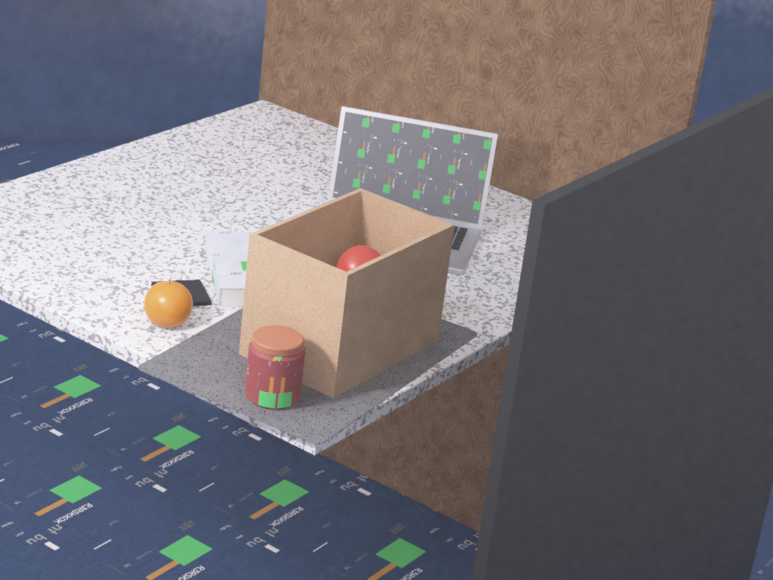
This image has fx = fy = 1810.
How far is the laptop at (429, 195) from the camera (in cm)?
364.3
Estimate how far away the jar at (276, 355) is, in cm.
286.6
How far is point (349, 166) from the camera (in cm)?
359.2
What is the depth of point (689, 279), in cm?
289.8
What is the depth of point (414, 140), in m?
3.56
